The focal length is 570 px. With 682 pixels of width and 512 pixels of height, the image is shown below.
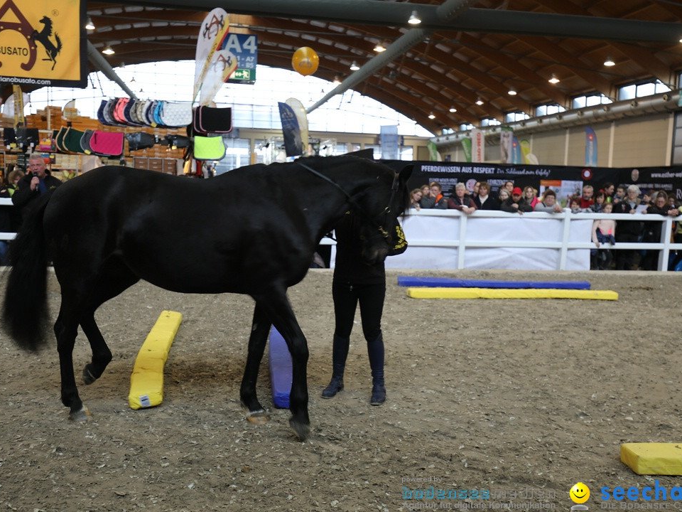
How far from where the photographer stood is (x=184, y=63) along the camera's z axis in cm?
3427

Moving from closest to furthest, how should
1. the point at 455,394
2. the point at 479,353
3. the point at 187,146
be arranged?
1. the point at 455,394
2. the point at 479,353
3. the point at 187,146

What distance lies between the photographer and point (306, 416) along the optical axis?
3201 mm

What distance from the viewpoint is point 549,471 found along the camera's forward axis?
2760 mm

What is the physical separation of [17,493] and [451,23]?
1368 centimetres

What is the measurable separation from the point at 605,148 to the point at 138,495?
24690 mm

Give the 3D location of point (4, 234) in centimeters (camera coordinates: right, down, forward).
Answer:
(-479, -31, 816)

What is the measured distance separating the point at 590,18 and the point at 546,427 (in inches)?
509

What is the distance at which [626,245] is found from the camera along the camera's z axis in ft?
32.5

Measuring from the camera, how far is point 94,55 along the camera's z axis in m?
20.9

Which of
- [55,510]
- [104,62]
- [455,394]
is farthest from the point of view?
[104,62]

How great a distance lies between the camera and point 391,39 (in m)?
23.7

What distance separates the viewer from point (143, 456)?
2.86m

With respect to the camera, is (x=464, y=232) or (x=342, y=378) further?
(x=464, y=232)

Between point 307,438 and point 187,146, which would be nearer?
point 307,438

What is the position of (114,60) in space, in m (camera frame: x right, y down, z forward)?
(-12.56, -10.83, 31.62)

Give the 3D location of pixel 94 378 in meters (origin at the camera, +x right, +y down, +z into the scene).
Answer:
(-1.67, 0.83, 3.86)

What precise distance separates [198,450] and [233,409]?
0.58 m

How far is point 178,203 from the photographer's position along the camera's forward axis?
3.30 m

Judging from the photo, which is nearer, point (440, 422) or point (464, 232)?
point (440, 422)

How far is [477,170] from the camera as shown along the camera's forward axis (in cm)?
1190

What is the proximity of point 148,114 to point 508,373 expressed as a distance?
8.38 metres

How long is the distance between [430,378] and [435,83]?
1156 inches
